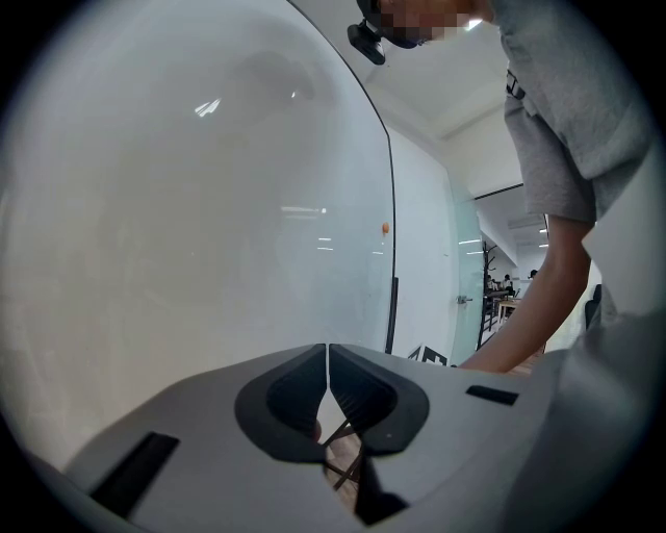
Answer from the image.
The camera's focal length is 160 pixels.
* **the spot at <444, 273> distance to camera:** 127 centimeters
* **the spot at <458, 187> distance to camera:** 152 centimeters
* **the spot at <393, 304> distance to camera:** 48 centimeters
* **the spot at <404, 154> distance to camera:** 116 centimeters
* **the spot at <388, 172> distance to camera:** 47 centimeters
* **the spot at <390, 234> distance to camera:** 46 centimeters
